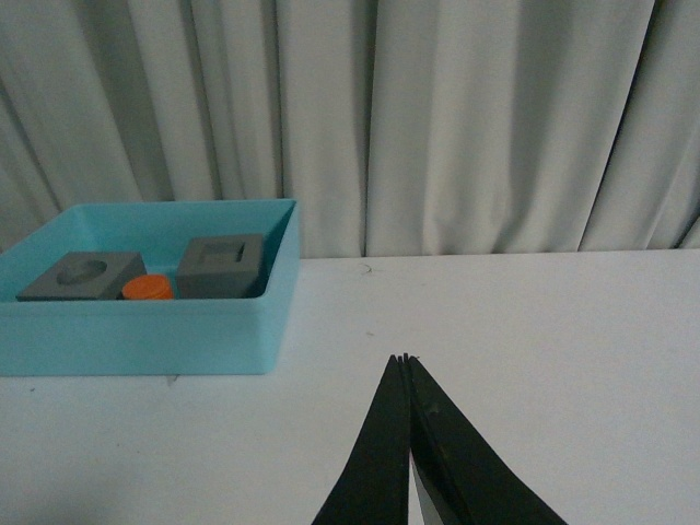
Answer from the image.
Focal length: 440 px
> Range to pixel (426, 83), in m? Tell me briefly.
From where the picture was taken, pixel (426, 83) is about 0.508 metres away.
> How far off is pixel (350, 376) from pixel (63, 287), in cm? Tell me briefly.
The estimated distance from pixel (350, 376) to pixel (63, 287) is 32.1 centimetres.
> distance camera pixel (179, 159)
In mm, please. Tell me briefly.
In this image, the depth of pixel (179, 159) is roughly 569 millimetres.
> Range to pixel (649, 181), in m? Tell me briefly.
From the viewpoint of this photo, pixel (649, 181) is 0.588 metres away.
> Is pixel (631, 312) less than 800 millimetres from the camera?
yes
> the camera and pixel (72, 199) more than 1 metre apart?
no
